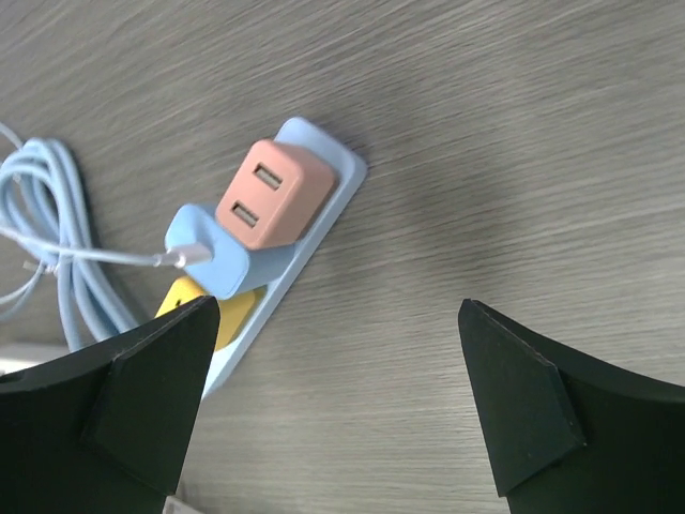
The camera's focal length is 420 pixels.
Q1. Someone directly behind the camera, looking where it looks, wants to face the light blue plug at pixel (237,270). Should they turn right or left?
A1. Left.

Q2. After a vertical flip of this frame, where would the light blue plug appear: right or left?
A2. Left.

